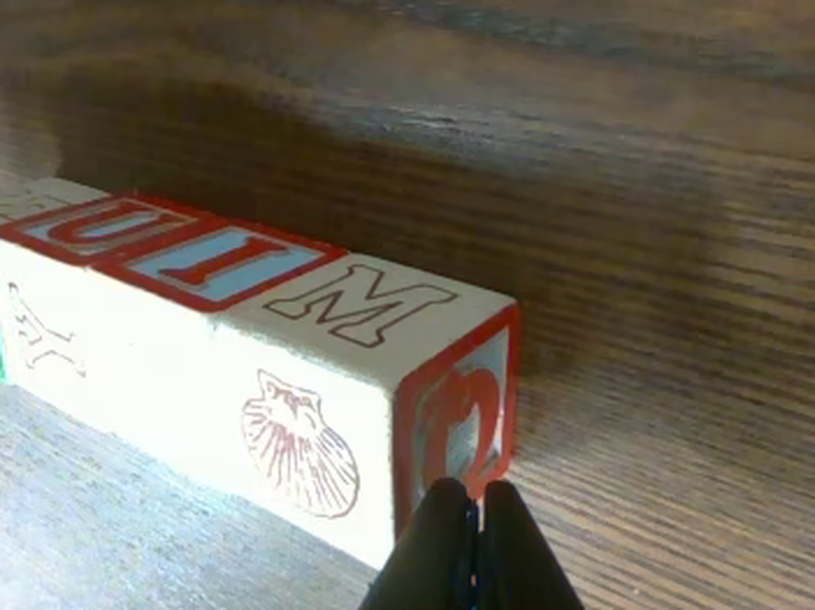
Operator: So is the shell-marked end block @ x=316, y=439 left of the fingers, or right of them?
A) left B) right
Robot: A
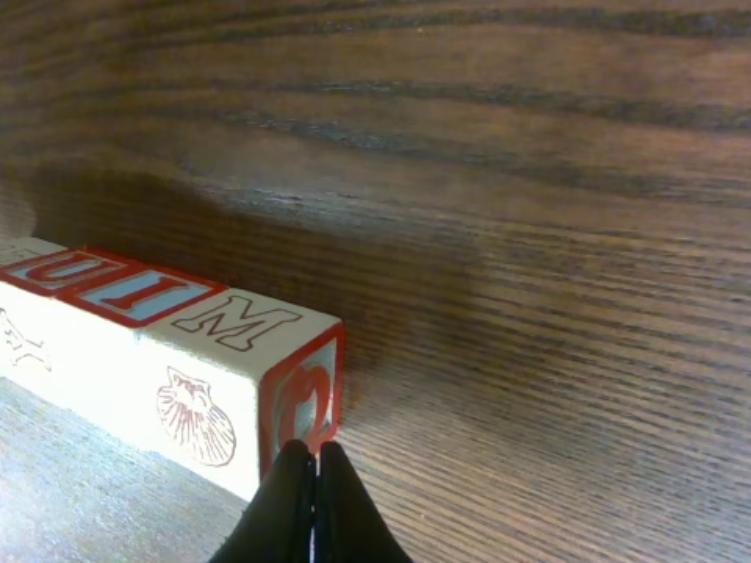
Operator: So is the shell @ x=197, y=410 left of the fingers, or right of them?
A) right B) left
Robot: B
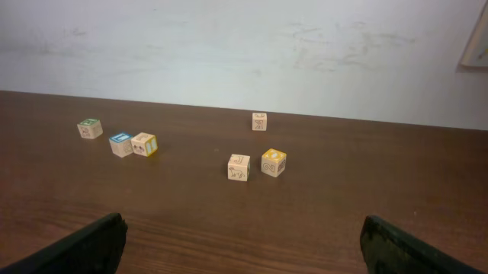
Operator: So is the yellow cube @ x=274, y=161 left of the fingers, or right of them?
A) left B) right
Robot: B
